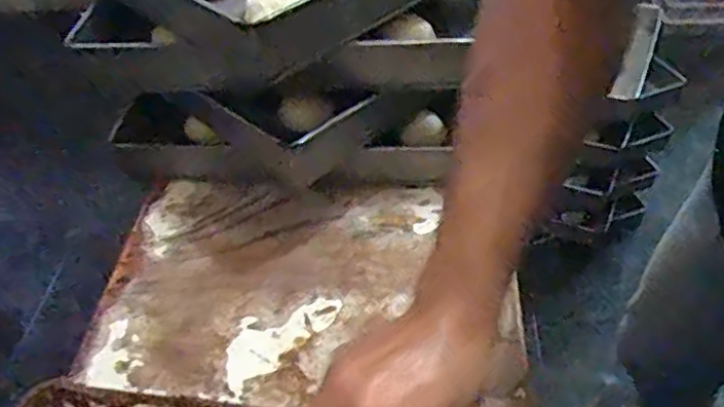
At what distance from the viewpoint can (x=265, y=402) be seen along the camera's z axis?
551 millimetres

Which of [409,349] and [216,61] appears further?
[216,61]

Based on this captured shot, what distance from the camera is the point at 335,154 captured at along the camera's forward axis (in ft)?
2.216

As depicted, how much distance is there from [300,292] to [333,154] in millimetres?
145

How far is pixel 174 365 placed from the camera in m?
0.584

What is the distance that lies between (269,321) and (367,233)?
140 mm

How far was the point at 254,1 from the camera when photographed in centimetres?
60.9

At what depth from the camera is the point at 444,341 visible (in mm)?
377

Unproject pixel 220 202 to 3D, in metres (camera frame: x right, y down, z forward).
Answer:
(-0.155, -0.001, 0.724)

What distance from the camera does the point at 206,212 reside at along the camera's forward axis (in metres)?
0.718

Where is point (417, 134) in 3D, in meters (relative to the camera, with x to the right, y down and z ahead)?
(0.064, -0.080, 0.756)

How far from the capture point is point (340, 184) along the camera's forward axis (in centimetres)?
69.7

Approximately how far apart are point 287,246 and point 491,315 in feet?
1.068

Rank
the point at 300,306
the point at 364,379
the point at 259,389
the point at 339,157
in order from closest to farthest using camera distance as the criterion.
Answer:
the point at 364,379
the point at 259,389
the point at 300,306
the point at 339,157

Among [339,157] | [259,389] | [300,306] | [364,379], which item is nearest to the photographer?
[364,379]

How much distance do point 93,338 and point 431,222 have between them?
1.120 ft

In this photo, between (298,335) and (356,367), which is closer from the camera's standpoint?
(356,367)

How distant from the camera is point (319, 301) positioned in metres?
0.621

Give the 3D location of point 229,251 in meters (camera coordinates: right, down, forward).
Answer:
(-0.134, 0.048, 0.672)

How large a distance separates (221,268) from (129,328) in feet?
0.326

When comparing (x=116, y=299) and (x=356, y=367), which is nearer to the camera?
(x=356, y=367)

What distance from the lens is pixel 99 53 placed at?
0.634 metres

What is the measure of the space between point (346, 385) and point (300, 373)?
207 millimetres
